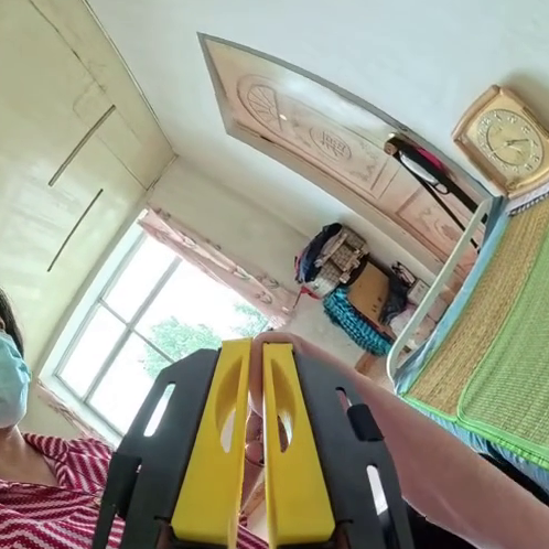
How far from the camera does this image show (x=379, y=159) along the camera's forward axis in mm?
1698

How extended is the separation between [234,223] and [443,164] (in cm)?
241.2

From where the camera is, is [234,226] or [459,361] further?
[234,226]

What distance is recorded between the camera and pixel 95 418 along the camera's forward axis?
3162mm

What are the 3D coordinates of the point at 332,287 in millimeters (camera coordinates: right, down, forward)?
(472, 93, 2523)

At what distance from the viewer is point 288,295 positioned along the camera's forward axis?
3.21 meters

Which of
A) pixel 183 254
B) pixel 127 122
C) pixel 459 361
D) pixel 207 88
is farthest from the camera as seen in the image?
pixel 183 254

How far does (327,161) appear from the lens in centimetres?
213.7

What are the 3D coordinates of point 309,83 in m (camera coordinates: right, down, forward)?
(0.188, -1.004, 1.488)

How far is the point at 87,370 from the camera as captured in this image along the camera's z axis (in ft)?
11.25

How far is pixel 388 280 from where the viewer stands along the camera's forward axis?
8.638 feet

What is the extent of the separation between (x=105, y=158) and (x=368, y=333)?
2946 millimetres

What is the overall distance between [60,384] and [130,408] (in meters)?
1.13

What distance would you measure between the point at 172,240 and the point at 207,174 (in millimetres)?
878

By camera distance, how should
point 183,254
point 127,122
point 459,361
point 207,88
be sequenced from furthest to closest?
point 183,254, point 127,122, point 207,88, point 459,361

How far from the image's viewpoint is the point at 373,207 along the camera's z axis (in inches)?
89.69

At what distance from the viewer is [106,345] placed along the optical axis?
3487mm

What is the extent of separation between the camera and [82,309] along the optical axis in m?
3.44

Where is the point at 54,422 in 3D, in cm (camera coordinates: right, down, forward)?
(-265.0, 163.3, 279.6)

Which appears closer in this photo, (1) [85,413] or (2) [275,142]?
(2) [275,142]

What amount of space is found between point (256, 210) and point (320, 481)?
345.2 cm

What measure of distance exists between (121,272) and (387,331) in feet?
10.25
